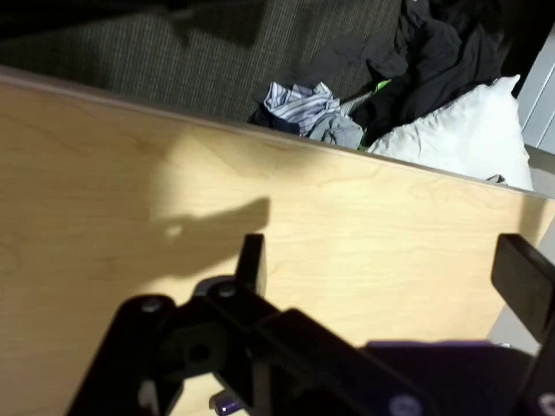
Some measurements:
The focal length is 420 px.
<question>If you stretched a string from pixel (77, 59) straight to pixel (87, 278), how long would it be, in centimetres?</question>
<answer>~88.2 centimetres.</answer>
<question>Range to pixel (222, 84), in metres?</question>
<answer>~1.133 metres.</answer>
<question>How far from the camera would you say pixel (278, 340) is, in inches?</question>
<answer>~3.5 inches.</answer>
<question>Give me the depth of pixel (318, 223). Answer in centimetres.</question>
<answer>~31.8 centimetres.</answer>
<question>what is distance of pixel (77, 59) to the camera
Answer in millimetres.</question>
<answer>~969 millimetres.</answer>
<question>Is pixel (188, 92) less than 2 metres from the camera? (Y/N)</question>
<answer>Y.</answer>
